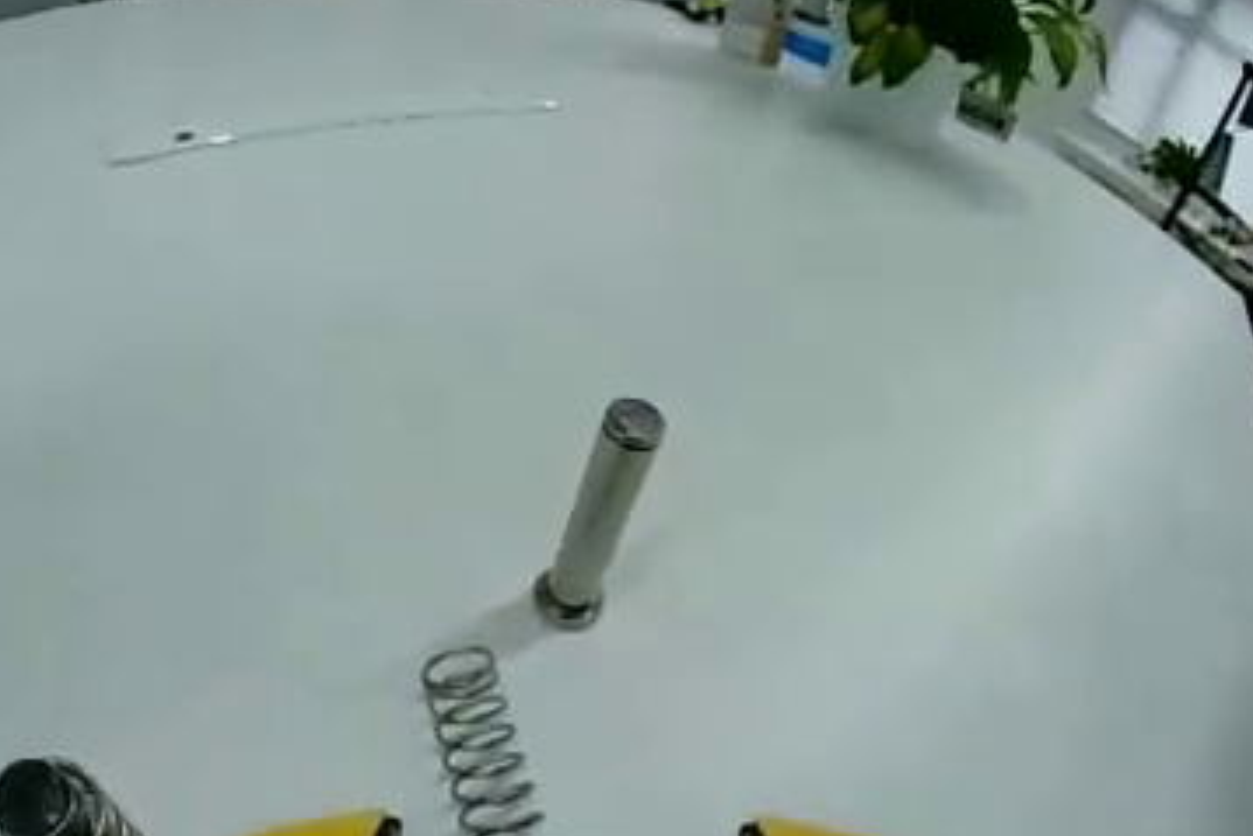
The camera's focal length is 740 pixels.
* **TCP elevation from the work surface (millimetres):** 21
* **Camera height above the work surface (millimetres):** 140
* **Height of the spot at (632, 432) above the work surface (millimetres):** 56
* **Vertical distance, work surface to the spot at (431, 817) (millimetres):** 0
